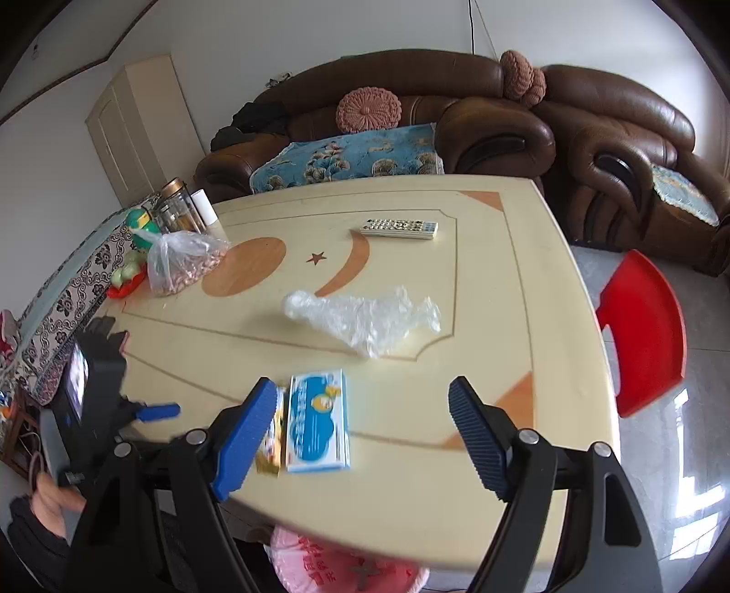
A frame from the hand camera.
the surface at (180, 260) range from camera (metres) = 0.526
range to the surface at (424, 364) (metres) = 0.316
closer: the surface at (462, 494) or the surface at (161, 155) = surface at (462, 494)
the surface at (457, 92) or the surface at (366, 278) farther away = surface at (457, 92)
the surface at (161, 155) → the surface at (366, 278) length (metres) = 2.606
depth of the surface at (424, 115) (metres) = 1.238
